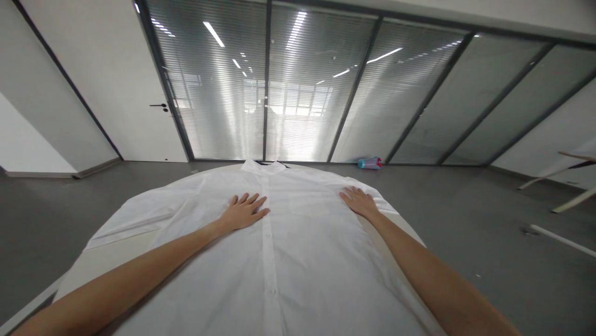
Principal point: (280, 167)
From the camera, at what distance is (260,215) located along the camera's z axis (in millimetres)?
405

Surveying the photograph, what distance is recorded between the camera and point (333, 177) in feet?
2.00

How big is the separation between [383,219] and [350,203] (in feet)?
0.32

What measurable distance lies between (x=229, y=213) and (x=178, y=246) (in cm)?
12.6

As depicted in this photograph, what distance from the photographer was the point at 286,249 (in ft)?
1.01

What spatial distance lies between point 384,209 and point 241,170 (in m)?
0.54

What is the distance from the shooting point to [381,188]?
7.598ft

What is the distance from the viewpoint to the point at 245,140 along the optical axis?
549.7 centimetres

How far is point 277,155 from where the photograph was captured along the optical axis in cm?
345.0

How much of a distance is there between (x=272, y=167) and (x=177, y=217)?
1.277 ft

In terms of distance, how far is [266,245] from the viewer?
317 mm

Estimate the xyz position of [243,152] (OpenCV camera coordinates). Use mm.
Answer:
(-1352, -741, 5421)

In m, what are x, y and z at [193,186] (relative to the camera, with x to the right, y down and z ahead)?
(-0.297, 0.081, 0.502)

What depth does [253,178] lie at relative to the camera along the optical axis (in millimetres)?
567

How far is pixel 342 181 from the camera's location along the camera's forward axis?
1.944 ft

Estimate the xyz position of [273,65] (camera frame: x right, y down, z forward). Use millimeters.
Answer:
(-168, -2951, 3212)
